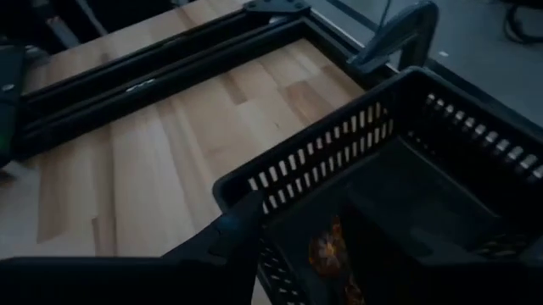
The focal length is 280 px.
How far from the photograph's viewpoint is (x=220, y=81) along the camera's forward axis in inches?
11.32

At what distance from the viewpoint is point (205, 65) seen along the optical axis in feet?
0.932

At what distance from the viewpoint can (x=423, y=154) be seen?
199 mm

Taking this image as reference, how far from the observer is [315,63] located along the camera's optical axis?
0.922 ft

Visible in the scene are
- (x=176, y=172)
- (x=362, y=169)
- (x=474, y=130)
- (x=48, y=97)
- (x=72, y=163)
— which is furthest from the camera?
(x=48, y=97)

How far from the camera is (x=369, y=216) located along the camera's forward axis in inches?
3.13

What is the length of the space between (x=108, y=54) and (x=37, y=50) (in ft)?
0.312

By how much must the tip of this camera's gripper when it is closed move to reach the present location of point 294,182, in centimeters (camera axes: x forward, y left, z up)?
(7.2, -0.3, 0.0)

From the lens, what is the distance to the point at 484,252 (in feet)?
0.503

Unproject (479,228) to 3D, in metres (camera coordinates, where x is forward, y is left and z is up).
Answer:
(0.165, -0.124, -0.045)

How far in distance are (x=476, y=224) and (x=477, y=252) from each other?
0.066 feet

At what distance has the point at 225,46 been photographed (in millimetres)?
290

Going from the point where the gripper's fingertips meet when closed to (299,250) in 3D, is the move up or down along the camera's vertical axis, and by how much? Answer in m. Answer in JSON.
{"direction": "down", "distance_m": 0.042}

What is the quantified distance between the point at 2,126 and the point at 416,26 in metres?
0.383

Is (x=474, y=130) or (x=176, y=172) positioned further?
(x=176, y=172)

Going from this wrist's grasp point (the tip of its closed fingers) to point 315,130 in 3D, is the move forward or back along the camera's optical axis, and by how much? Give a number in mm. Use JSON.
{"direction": "forward", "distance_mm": 54}

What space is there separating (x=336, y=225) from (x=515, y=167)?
0.104 meters

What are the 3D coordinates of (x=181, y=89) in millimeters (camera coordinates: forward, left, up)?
(287, 96, 68)

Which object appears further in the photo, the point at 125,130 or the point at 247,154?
the point at 125,130

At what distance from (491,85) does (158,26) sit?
1472 millimetres

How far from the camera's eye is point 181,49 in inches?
12.16

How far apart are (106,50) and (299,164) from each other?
0.333 m

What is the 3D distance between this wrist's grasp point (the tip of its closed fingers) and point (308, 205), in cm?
8.5

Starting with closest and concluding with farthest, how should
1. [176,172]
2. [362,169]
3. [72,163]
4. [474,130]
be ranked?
[474,130] < [362,169] < [176,172] < [72,163]

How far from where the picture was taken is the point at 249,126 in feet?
0.805

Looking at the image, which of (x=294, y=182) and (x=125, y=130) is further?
(x=125, y=130)

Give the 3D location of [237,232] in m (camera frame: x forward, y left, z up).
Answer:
(0.070, 0.009, -0.020)
